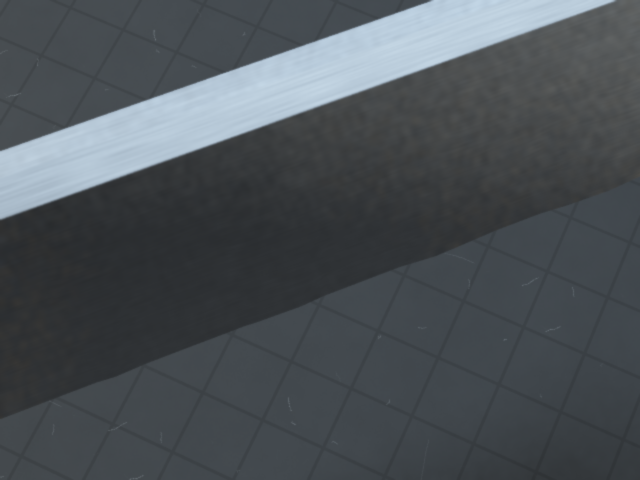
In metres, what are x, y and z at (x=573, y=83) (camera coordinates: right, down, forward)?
(0.071, -0.044, 0.384)

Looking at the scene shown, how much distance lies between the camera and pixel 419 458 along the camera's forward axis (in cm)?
66.0

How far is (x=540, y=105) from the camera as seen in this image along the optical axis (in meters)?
0.388

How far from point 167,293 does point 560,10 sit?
0.473 feet

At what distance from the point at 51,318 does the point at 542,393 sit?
342mm

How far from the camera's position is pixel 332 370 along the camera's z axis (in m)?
0.675

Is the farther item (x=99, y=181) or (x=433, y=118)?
(x=433, y=118)

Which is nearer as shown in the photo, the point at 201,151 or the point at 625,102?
the point at 201,151

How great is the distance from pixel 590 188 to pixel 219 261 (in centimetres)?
14.2

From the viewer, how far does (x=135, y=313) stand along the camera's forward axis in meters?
0.411

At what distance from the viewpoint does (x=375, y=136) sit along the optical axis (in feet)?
1.194

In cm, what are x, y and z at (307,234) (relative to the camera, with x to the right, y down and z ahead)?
(-0.4, -0.2, 40.7)

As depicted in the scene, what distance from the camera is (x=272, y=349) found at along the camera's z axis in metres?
0.679

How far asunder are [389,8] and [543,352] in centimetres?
21.0

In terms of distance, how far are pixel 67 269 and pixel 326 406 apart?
0.322 meters

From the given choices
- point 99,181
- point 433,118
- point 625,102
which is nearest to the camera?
point 99,181

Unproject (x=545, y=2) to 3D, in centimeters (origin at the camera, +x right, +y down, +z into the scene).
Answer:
(5.7, -6.0, 34.3)

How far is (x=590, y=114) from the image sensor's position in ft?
1.342

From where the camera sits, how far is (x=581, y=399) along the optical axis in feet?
2.199

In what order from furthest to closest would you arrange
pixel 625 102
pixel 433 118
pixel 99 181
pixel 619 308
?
1. pixel 619 308
2. pixel 625 102
3. pixel 433 118
4. pixel 99 181

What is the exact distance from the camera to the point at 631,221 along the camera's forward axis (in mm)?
704

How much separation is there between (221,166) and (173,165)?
15mm
